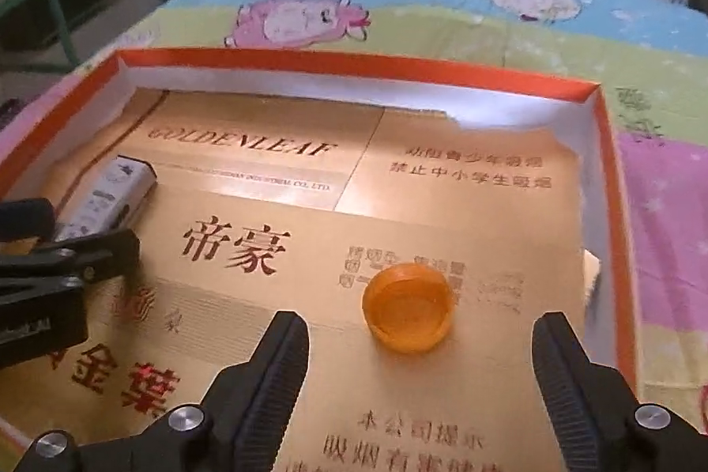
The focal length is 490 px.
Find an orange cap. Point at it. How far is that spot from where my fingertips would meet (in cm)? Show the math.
Where the fingertips would meet: at (428, 329), depth ≈ 12.9 cm
Orange cap: at (408, 301), depth ≈ 16.3 cm
Ahead = object depth - fingertip depth = 16.3 - 12.9 = 3.4 cm
Right of the fingertips ≈ -0.6 cm
Down from the fingertips ≈ -0.1 cm
Distance = √(ahead² + right² + down²) = √(3.4² + (-0.6)² + (-0.1)²) = 3.5 cm
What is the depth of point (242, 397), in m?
0.080
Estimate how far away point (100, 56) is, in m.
0.332
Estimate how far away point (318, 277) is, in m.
0.177
